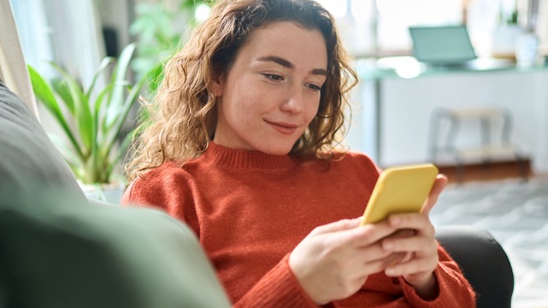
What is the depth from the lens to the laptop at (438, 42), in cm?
341.8
